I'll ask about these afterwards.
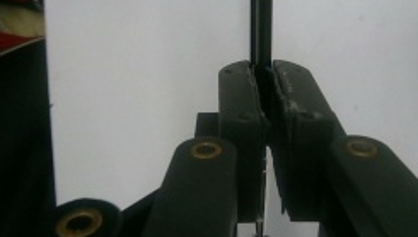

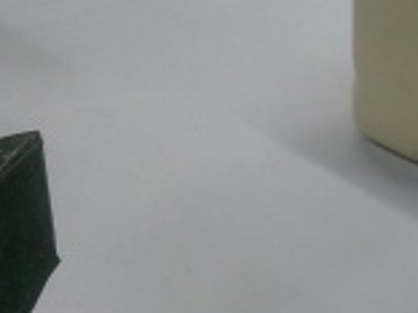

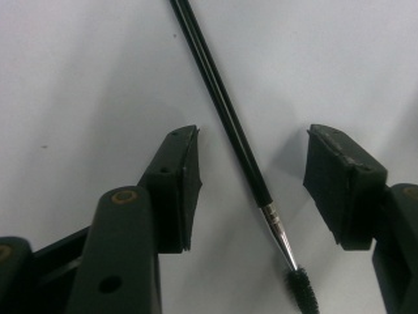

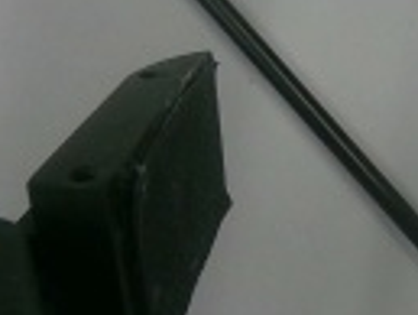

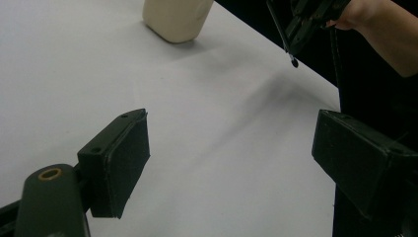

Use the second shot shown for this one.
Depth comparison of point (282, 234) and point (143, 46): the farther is point (143, 46).
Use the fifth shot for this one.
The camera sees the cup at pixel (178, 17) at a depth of 31.2 cm.
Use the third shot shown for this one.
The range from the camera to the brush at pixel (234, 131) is 10.0 cm.
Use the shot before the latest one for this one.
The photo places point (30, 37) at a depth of 18.0 cm.
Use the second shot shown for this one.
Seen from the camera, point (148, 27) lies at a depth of 45.1 cm.
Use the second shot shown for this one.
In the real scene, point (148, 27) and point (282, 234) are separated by 24.6 cm, point to point.
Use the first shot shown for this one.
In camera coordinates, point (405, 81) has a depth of 17.5 cm.
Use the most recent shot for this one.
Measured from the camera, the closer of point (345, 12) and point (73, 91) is point (73, 91).
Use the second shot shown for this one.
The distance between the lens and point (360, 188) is 27.5 cm.
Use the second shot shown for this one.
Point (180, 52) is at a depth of 41.5 cm.
